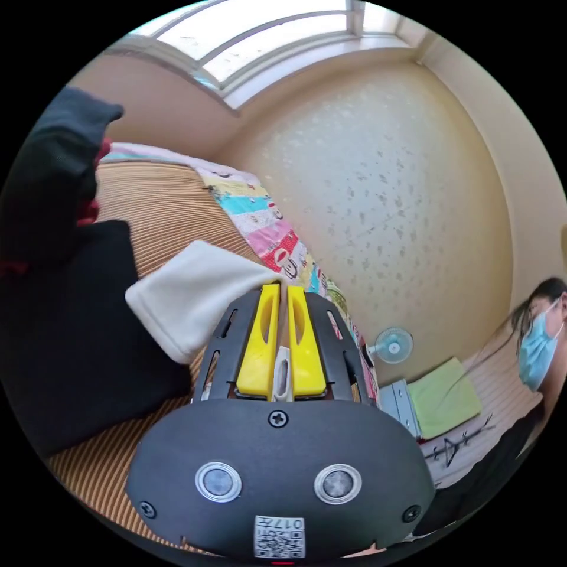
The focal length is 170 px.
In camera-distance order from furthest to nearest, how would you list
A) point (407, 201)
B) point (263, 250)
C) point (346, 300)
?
point (346, 300), point (407, 201), point (263, 250)

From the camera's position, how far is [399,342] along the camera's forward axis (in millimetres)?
1158

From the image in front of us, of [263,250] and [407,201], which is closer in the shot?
[263,250]

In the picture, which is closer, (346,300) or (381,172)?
(381,172)

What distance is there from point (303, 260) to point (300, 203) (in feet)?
1.454

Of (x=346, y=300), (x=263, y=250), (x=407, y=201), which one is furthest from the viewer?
(x=346, y=300)

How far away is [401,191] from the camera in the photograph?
906 millimetres

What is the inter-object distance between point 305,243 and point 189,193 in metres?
0.931

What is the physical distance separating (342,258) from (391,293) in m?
0.534

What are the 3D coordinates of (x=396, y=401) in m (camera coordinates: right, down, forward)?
(1.330, 1.348, 1.468)

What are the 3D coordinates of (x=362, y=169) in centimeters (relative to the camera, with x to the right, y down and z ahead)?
(54.1, -83.5, 91.1)

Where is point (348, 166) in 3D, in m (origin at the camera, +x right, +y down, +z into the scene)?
(0.437, -0.857, 0.924)

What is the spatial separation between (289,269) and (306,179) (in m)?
0.723

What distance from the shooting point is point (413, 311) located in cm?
128.5

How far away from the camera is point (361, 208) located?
3.400ft

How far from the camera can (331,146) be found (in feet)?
2.894

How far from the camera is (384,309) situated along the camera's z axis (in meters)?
1.339

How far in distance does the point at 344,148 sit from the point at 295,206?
57.2 cm

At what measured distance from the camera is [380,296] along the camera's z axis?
129.5cm

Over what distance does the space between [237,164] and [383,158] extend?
3.577 feet

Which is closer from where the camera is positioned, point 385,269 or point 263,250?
point 263,250

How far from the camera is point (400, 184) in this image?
884 mm

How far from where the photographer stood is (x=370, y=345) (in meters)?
1.539
